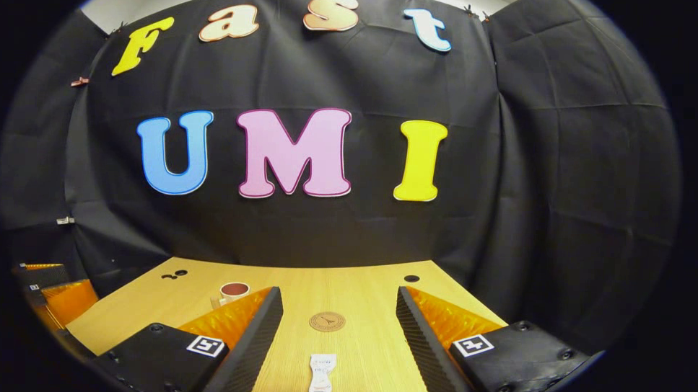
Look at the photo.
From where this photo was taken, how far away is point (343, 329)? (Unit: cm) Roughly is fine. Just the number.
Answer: 46
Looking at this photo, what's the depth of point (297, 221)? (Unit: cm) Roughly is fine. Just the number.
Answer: 76
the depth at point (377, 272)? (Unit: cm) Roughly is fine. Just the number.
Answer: 79
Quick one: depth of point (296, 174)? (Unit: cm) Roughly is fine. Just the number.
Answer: 70
